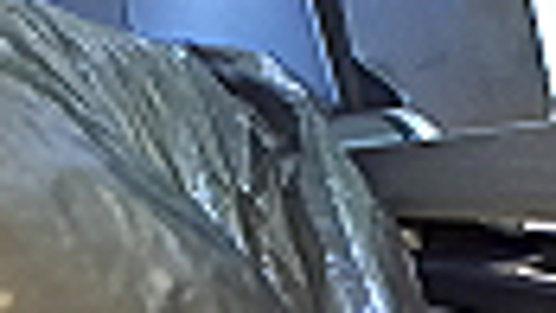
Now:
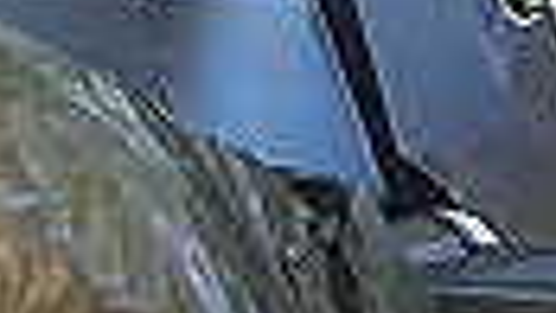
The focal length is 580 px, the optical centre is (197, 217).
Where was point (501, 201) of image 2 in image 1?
[447, 113]
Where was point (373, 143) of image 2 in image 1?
[329, 46]
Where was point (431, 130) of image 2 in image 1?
[386, 38]
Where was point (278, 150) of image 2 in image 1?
[232, 45]
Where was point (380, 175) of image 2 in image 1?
[332, 80]
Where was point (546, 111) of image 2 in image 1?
[498, 29]
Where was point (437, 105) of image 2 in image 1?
[394, 12]
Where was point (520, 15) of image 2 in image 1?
out of view
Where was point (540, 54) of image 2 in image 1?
out of view
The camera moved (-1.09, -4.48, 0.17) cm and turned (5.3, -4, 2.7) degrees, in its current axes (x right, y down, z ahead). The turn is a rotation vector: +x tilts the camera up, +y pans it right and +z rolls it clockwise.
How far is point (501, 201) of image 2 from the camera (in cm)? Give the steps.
Same point in image 1: (447, 113)
Lens distortion: small
Corrected for the turn = (447, 113) rotated by (-5.3, 4, -2.7) degrees = (489, 152)
Shift in y = 152 - 201 = -49 px
Pixels from centre = 152 - 217 = -65 px
Depth = (focal length * move down - pixels from centre * move ahead) / shift = (580 * (-4.48) - (-65) * 0.17) / (-49) = (-2598.4 - (-11.05)) / (-49) = -2587.35 / (-49) = 52.8 cm
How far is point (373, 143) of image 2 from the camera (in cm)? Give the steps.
Same point in image 1: (329, 46)
Lens distortion: small
Corrected for the turn = (329, 46) rotated by (-5.3, 4, -2.7) degrees = (362, 94)
Shift in y = 94 - 143 = -49 px
Pixels from centre = 94 - 217 = -123 px
Depth = (focal length * move down - pixels from centre * move ahead) / shift = (580 * (-4.48) - (-123) * 0.17) / (-49) = (-2598.4 - (-20.91)) / (-49) = -2577.49 / (-49) = 52.6 cm
